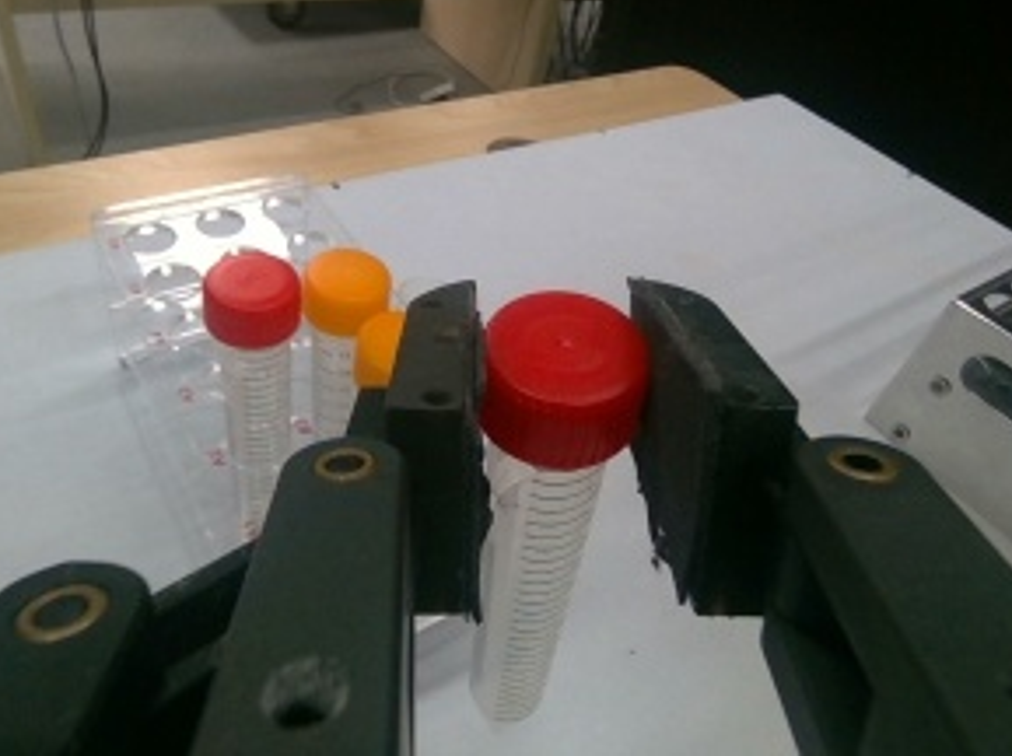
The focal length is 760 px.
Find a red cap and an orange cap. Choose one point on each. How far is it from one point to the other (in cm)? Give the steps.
Red cap: at (565, 348), depth ≈ 10.3 cm
Orange cap: at (348, 281), depth ≈ 17.6 cm
Offset in the image plane ≈ 4.4 cm
Depth offset = 17.6 - 10.3 = 7.3 cm
Total distance = √(offset in the image plane² + depth offset²) = √(4.4² + 7.3²) = 8.5 cm
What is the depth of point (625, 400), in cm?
9.7
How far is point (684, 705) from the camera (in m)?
0.24
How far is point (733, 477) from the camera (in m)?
0.08
